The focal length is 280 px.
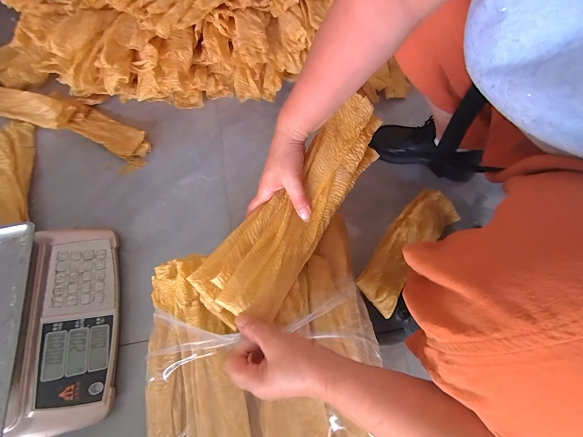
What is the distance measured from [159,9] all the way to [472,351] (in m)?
0.790

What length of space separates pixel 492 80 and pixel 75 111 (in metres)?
0.866

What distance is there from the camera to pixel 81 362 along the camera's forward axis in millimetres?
473

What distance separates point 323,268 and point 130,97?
0.702 meters

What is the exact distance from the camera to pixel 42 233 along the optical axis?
0.534 metres

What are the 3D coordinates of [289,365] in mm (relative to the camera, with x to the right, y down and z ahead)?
(-2, 143, 272)

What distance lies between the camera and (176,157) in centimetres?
68.1

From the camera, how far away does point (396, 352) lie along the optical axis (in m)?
0.509

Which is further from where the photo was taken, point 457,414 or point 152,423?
point 152,423

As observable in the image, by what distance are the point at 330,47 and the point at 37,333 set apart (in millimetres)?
615

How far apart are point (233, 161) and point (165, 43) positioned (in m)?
0.298

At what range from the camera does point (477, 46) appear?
23.1cm

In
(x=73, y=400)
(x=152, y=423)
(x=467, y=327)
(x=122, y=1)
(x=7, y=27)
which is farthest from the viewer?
(x=7, y=27)

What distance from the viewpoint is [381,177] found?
2.215ft

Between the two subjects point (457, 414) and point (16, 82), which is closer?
point (457, 414)

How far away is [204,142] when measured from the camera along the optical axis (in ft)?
2.295

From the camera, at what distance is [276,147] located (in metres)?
0.366

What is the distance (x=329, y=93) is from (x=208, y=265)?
25.9cm

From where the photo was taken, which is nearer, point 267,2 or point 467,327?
point 467,327

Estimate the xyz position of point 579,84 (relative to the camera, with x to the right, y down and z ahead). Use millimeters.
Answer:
(157, -73, 153)

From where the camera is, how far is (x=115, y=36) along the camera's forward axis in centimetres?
60.8

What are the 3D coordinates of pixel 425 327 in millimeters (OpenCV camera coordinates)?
(88, 72, 185)

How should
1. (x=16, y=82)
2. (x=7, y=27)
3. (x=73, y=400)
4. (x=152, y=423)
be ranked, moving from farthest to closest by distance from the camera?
(x=7, y=27)
(x=16, y=82)
(x=73, y=400)
(x=152, y=423)
